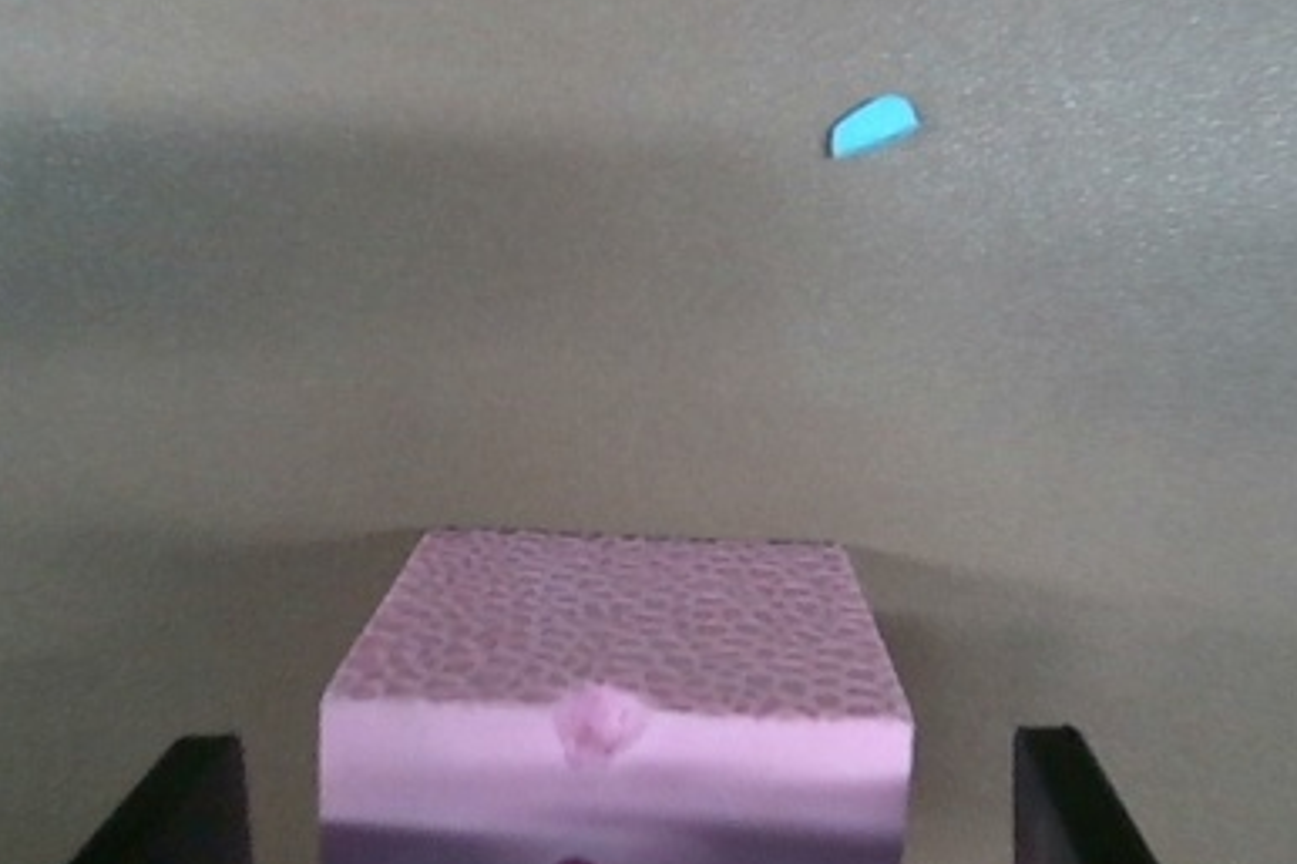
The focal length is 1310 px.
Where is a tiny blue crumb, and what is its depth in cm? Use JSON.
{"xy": [871, 126], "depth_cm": 18.1}
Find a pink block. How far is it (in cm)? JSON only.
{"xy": [623, 808], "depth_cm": 12.9}
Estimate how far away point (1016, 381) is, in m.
0.19
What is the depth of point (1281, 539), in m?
0.19
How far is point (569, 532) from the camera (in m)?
0.19
